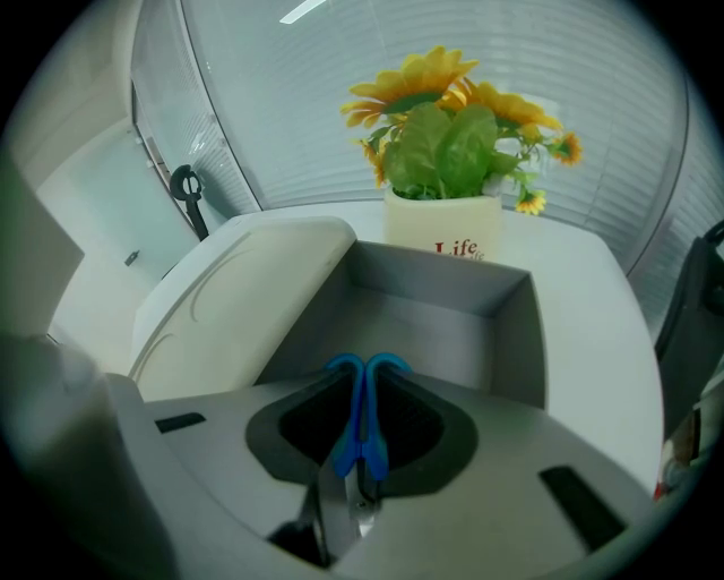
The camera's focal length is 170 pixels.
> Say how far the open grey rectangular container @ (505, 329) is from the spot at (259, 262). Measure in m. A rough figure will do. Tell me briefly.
It comes to 0.18 m.
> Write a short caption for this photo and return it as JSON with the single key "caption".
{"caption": "A gripper holds blue-handled scissors near an open grey box on a white table, with yellow flowers behind it."}
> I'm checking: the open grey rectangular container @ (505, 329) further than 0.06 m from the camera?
yes
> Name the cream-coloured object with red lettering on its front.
a flower pot
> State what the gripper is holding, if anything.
blue-handled scissors
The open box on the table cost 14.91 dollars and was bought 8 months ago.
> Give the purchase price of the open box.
14.91 dollars
